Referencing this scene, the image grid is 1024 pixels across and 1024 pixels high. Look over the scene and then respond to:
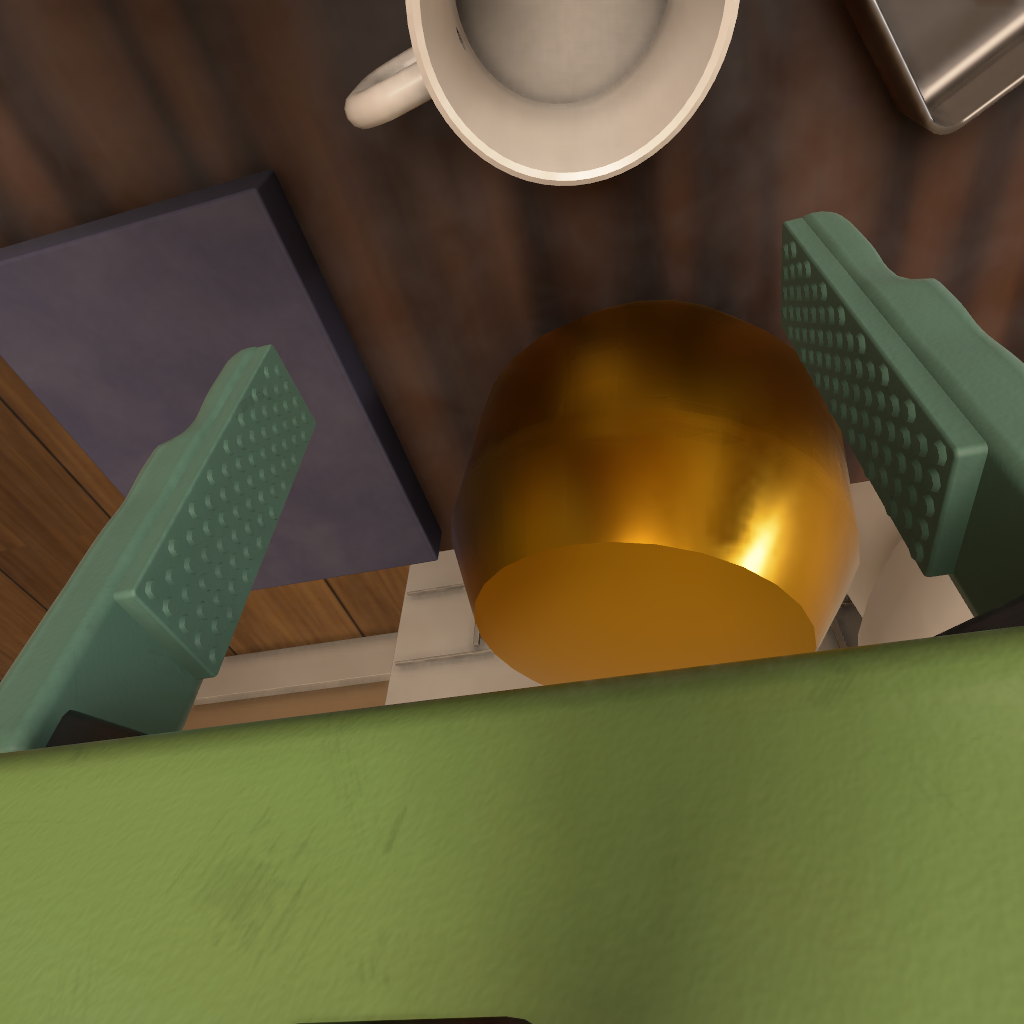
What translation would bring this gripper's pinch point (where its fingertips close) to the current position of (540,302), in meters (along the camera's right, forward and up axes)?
(0.013, 0.204, 0.071)

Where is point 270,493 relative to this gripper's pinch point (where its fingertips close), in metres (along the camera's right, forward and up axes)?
(-0.050, -0.009, -0.034)

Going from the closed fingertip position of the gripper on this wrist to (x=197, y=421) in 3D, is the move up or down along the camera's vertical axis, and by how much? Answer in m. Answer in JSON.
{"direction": "down", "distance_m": 0.020}

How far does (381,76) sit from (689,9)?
0.11 m

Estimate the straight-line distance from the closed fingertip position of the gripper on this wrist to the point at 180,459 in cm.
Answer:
7.1

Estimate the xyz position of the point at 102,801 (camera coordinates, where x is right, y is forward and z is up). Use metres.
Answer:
(-0.032, 0.053, -0.023)

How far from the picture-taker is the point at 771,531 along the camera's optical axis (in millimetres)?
235

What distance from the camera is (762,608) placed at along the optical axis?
0.24 metres

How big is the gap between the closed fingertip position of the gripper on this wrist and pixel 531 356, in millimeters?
162

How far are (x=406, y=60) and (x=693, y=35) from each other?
0.10 meters

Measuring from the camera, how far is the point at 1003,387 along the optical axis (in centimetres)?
7.8

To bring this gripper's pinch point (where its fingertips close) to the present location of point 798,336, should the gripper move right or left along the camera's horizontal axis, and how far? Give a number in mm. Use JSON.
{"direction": "right", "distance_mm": 52}

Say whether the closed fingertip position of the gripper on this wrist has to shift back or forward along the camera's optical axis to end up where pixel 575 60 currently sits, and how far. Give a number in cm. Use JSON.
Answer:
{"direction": "forward", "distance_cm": 12.7}

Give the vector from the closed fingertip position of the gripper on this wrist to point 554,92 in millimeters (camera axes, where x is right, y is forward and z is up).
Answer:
(15, 135, 136)

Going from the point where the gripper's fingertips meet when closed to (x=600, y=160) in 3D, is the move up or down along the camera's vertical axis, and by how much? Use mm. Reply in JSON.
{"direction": "up", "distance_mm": 79}

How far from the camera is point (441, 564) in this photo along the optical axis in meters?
1.27

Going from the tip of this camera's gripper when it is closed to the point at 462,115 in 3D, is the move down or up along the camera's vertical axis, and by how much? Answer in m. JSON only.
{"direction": "up", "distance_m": 0.089}

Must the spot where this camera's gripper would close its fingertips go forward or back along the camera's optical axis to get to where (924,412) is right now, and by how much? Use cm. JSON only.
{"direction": "back", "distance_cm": 6.1}

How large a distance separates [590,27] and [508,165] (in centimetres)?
9.4

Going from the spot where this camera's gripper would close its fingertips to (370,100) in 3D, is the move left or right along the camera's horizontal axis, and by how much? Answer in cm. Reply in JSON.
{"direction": "left", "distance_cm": 4.8}
